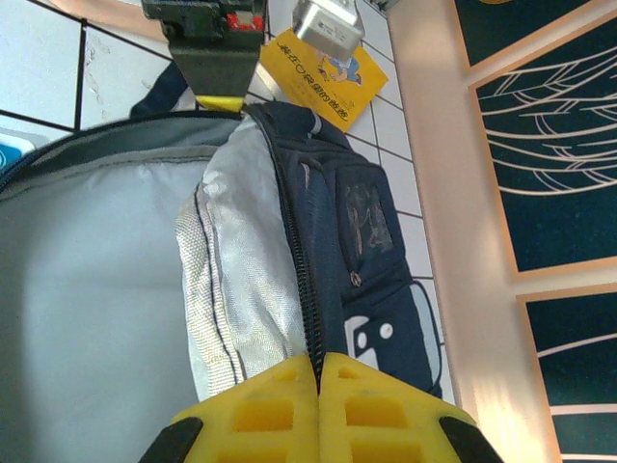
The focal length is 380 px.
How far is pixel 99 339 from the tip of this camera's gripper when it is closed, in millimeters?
191

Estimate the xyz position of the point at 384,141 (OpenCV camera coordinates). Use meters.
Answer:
(0.120, -0.149, 0.601)

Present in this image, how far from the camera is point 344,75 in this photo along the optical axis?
0.536m

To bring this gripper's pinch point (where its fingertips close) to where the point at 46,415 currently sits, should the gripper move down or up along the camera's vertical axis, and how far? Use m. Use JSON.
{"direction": "down", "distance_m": 0.064}

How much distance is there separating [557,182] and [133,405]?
57.1cm

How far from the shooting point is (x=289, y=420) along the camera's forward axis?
7.0 centimetres

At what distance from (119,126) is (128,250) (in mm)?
81

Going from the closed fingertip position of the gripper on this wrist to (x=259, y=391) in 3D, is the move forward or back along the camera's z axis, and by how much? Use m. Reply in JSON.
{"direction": "back", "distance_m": 0.021}

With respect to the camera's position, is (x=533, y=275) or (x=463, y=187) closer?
(x=533, y=275)

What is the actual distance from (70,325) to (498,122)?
0.618m

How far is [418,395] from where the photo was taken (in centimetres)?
6.9

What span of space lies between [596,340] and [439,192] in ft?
0.999

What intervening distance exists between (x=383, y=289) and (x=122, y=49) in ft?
1.071

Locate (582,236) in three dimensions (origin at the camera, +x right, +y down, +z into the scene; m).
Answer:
(0.364, 0.002, 0.500)

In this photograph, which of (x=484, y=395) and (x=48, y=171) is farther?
(x=484, y=395)

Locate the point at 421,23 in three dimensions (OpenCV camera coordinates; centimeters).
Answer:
(21.3, -39.8, 70.9)

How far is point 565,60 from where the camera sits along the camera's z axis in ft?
1.761

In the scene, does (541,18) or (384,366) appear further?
(541,18)

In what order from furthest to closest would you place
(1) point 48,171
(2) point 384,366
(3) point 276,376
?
(2) point 384,366
(1) point 48,171
(3) point 276,376

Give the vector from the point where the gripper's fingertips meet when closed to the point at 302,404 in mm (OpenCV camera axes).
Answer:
(-3, -5, -26)

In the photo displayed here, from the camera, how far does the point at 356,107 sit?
0.533m

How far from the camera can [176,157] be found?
0.919 feet

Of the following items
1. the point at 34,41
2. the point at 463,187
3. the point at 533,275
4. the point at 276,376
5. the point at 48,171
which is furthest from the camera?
the point at 463,187

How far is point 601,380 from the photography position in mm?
471

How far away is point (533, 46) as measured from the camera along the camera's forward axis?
0.569 m

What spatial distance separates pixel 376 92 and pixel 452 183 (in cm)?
20.0

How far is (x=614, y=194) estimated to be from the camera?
48.1 centimetres
